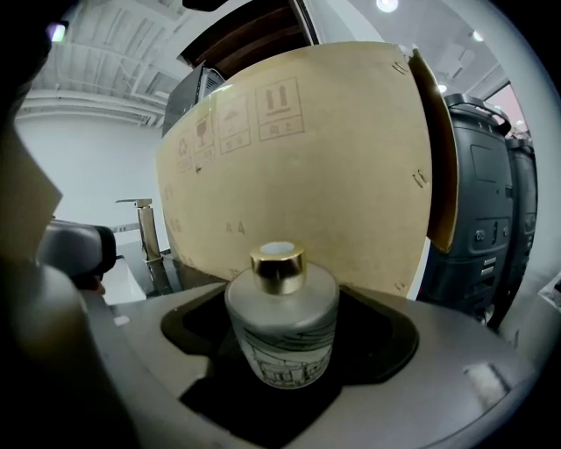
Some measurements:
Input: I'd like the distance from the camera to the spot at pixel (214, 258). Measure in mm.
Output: 215 mm
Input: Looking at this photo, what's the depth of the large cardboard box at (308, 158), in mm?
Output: 119 mm
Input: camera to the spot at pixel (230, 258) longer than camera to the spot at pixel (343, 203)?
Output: yes
